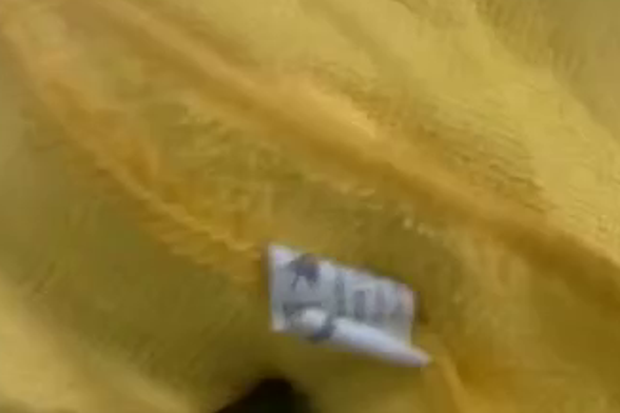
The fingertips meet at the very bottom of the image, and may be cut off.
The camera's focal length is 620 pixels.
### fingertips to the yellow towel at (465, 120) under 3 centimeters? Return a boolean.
false

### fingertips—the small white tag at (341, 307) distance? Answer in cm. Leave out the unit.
3.0

